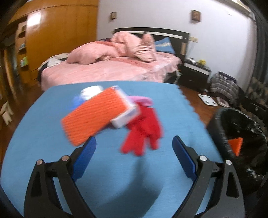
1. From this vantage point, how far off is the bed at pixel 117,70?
0.690 meters
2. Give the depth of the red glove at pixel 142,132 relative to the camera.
0.194 meters
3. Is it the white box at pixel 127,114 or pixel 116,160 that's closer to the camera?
pixel 116,160
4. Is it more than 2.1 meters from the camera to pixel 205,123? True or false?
false
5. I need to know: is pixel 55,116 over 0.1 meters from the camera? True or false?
true
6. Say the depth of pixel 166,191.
0.117 meters
